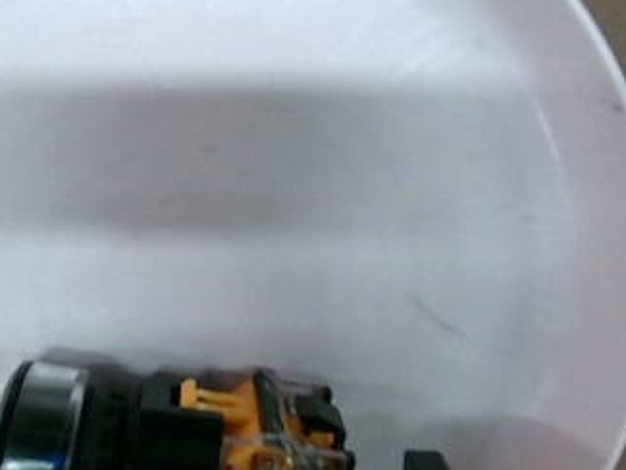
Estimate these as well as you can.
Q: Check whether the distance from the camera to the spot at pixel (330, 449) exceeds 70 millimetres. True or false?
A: True.
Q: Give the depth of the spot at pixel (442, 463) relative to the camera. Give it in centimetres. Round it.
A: 15 centimetres.
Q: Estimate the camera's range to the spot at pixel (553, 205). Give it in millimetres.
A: 154 millimetres.
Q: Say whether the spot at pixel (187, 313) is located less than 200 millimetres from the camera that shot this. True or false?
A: True.
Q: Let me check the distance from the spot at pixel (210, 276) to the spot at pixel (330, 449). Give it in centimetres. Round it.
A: 4 centimetres.
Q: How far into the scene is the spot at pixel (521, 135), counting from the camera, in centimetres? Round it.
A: 15 centimetres.
